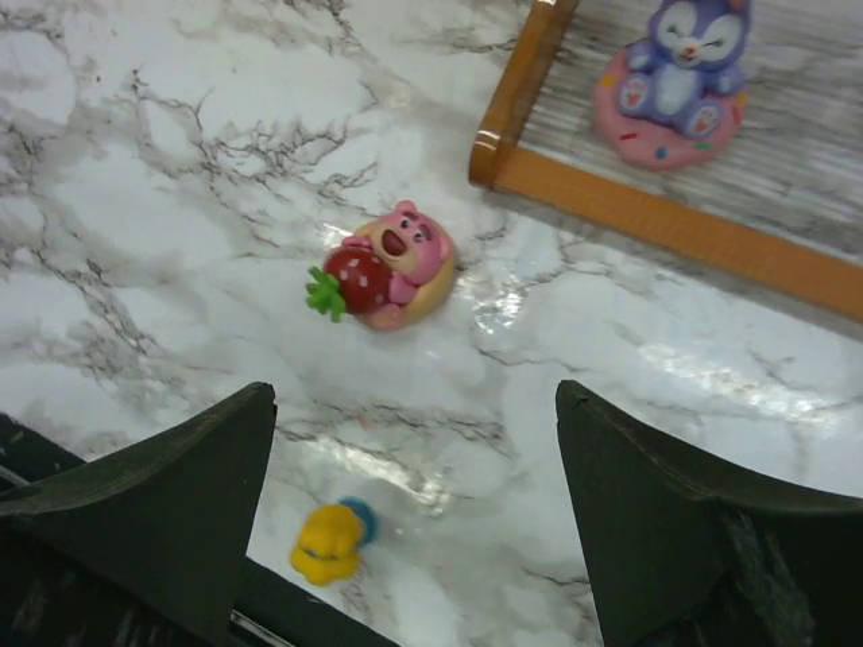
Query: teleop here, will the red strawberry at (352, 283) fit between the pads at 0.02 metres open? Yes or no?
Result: No
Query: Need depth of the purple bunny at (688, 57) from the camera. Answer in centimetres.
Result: It's roughly 20.4 centimetres from the lens.
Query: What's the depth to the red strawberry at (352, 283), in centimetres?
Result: Depth: 22.4 centimetres.
